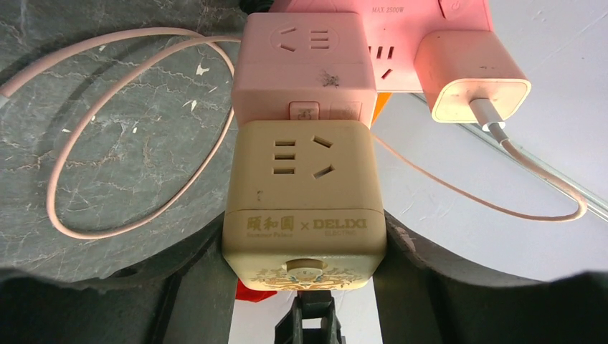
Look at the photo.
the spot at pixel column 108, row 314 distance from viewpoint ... 0.05 m.
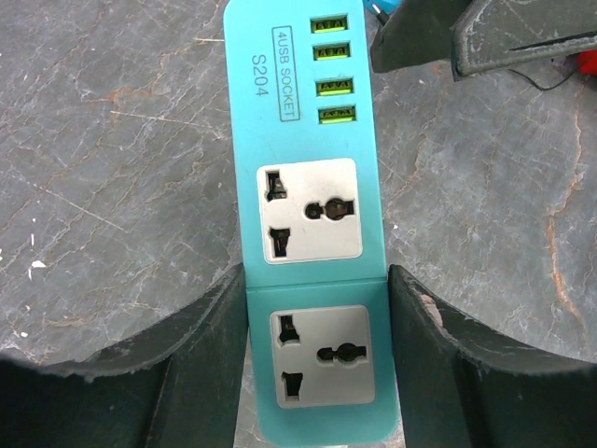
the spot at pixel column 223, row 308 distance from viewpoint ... 0.11 m.
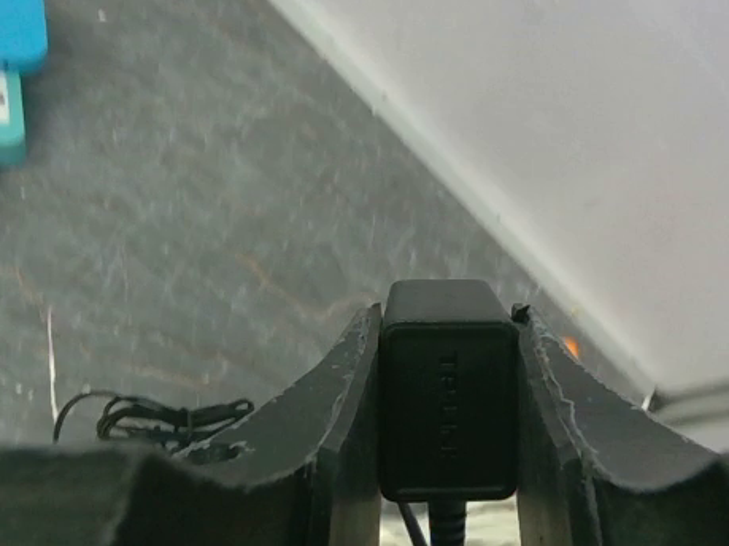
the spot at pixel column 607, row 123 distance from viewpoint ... 0.48 m.
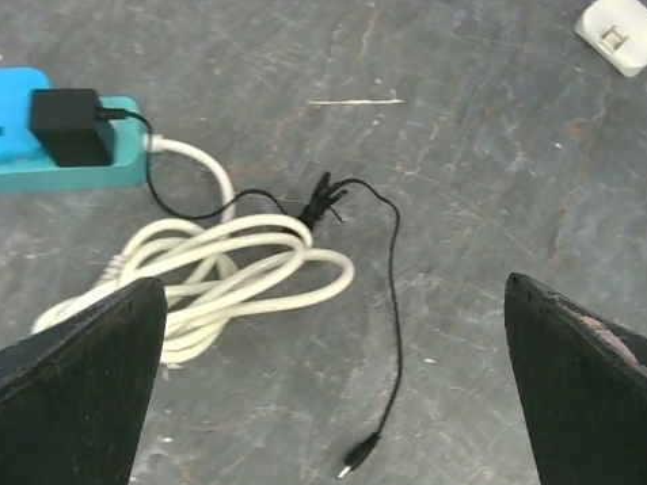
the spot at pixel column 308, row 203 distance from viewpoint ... 0.40 m.
